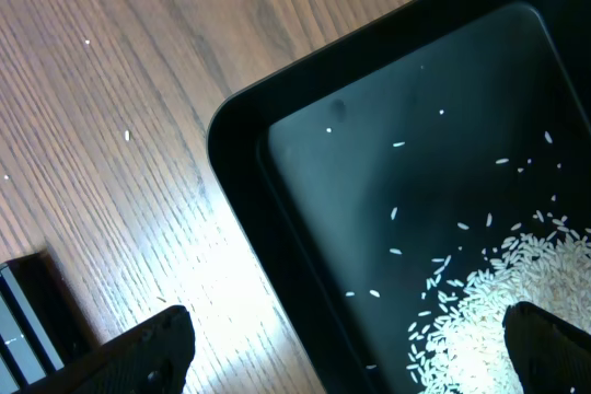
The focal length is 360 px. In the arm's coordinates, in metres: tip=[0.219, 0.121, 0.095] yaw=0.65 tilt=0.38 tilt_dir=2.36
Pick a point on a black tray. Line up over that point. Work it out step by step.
Black tray: pixel (520, 81)
Spot straight below the gripper: (354, 244)
Offset right in the picture ≈ 0.084 m
Offset up in the picture ≈ 0.088 m
Picture right, in the arm's axes = (cos(yaw), sin(yaw)) = (cos(0.65), sin(0.65)) = (0.796, 0.605)
Picture up, in the arm's axes = (-sin(yaw), cos(yaw)) = (-0.605, 0.796)
Move = offset right * picture right + offset up * picture up = 0.084 * (0.796, 0.605) + 0.088 * (-0.605, 0.796) = (0.014, 0.121) m
Goal = tip + move = (0.219, 0.121) + (0.014, 0.121) = (0.233, 0.242) m
Length of the move = sqrt(0.014^2 + 0.121^2) = 0.122 m
Lined up before the move (within 0.02 m)? 0.122 >= 0.02, so no
